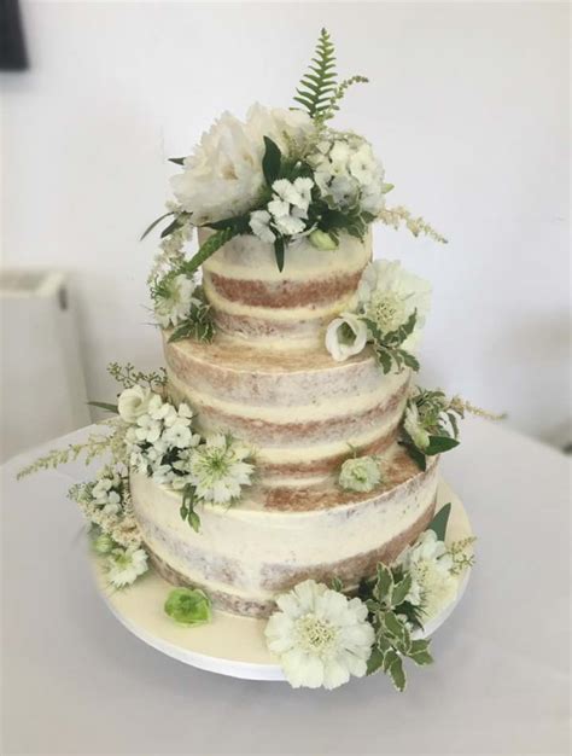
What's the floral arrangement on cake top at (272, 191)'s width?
9.3in.
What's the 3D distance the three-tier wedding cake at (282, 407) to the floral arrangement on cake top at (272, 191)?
6.9in.
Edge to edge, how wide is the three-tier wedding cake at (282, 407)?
14.3in.
